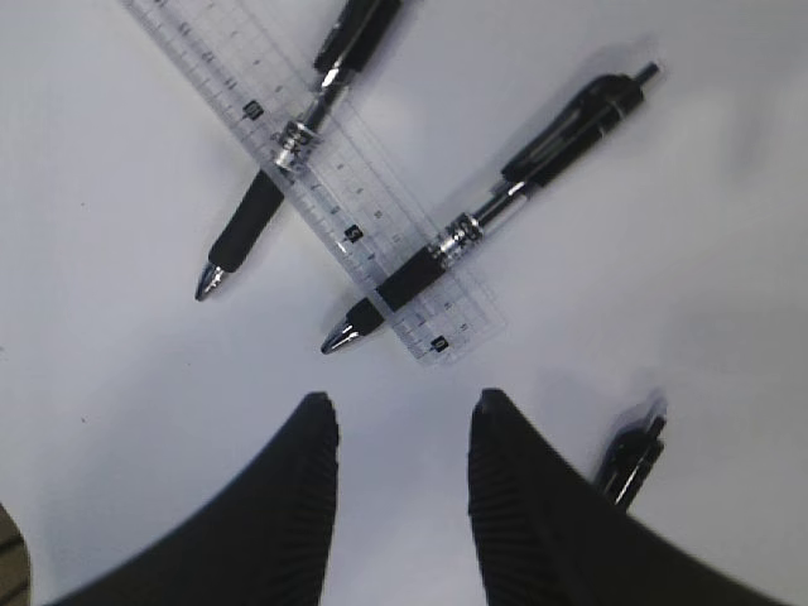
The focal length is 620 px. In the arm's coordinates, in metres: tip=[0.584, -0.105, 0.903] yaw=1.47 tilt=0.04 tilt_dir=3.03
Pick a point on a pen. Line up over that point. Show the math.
Pen: pixel (610, 97)
Where the gripper would land: (394, 240)
Gap right in the image ≈ 0.069 m
Gap up in the image ≈ 0.048 m
Image right, in the arm's axes = (cos(yaw), sin(yaw)) = (cos(1.47), sin(1.47)) = (0.101, 0.995)
Image up, in the arm's axes = (-sin(yaw), cos(yaw)) = (-0.995, 0.101)
Move = gap right × image right + gap up × image up = 0.069 × (0.101, 0.995) + 0.048 × (-0.995, 0.101) = (-0.041, 0.074) m
Goal = tip + move = (0.584, -0.105) + (-0.041, 0.074) = (0.543, -0.031) m
Distance to move = √((-0.041)² + 0.074²) = 0.085 m
Lined up before moving (within 0.02 m)? 0.085 ≥ 0.02, so no
